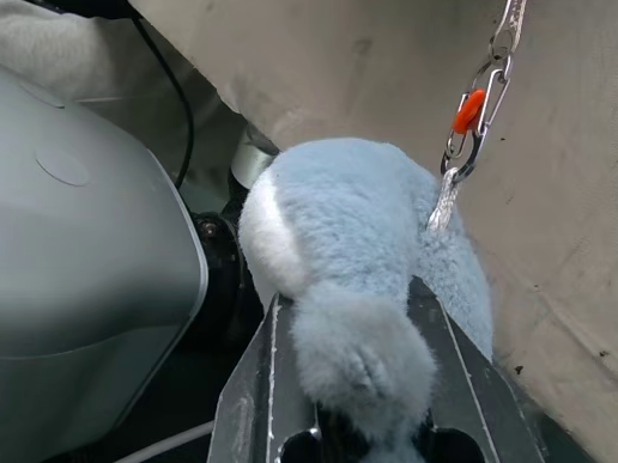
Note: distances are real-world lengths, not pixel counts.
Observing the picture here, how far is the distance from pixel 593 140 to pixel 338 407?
0.112 meters

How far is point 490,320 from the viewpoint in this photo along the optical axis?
107mm

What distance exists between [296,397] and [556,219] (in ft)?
0.348

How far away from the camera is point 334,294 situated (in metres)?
0.070

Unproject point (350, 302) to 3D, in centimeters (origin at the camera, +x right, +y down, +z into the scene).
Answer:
(0.6, 1.0, 6.9)

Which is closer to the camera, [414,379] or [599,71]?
[414,379]

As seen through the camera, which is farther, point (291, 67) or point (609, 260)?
point (291, 67)

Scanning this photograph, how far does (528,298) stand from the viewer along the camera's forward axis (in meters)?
0.139

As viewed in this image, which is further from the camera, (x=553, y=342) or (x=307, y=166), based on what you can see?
(x=553, y=342)

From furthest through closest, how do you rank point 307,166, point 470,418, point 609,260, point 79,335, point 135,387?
point 135,387 → point 79,335 → point 609,260 → point 307,166 → point 470,418

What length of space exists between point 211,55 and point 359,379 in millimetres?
227

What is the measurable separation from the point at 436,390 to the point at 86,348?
157 mm

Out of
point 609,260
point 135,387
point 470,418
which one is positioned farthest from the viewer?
point 135,387

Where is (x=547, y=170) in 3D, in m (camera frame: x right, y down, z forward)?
(0.069, -0.018, 0.137)

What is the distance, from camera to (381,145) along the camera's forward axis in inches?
3.99

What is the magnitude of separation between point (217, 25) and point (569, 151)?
0.188m

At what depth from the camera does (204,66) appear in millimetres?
252

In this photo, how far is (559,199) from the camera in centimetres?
13.5

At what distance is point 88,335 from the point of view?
0.583ft

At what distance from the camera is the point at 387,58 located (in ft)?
0.585

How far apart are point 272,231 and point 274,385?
0.027m

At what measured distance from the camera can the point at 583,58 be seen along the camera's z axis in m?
0.132

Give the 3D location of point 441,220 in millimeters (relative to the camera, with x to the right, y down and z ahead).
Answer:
(28, -2, 102)
